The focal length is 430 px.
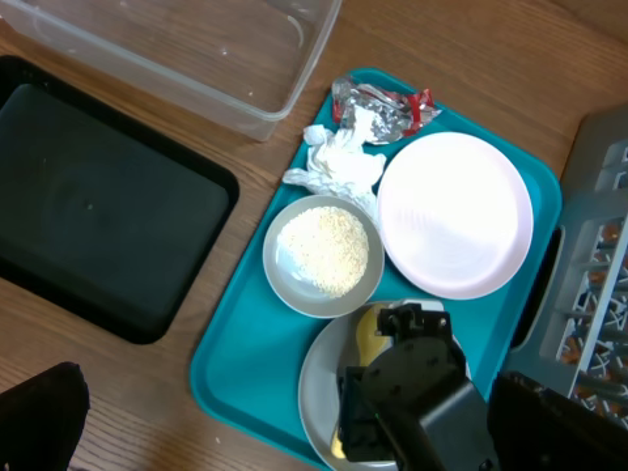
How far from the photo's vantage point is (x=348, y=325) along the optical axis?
0.45 m

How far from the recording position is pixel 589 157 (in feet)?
1.68

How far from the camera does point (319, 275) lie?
446mm

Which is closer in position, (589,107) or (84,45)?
(84,45)

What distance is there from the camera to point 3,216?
40.1 centimetres

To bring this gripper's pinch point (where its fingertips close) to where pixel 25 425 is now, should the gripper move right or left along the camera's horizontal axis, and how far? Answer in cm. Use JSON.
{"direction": "left", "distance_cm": 4.4}

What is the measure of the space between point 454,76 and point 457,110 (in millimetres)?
43

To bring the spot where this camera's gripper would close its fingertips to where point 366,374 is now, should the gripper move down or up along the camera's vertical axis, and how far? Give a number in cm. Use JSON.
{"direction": "down", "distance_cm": 5.2}

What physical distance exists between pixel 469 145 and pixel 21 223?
0.48 metres

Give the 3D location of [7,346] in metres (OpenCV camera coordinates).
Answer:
(-0.297, 0.107, 0.390)

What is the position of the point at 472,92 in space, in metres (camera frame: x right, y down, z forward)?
(0.192, -0.174, 0.526)

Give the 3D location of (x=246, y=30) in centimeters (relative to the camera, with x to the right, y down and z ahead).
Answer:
(-7.7, -23.2, 47.6)

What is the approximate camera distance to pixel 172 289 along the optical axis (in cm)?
42.7

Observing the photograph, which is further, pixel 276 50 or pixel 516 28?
pixel 516 28

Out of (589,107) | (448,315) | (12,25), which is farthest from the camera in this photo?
(589,107)

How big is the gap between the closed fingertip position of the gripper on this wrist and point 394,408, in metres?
0.15

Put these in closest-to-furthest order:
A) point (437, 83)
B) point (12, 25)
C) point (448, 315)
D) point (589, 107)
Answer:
point (448, 315), point (12, 25), point (437, 83), point (589, 107)

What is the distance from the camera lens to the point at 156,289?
1.390 ft

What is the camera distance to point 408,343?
10.72 inches

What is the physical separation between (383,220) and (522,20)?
33.2cm

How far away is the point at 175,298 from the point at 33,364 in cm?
14.8

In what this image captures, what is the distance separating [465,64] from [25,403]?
0.57m

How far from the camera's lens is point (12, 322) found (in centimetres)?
39.3

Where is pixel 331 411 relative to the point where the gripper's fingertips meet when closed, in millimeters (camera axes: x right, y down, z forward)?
(24, 149, 347)

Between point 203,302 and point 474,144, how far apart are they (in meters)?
0.35

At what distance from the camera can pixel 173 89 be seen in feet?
1.27

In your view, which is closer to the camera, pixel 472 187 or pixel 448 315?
pixel 448 315
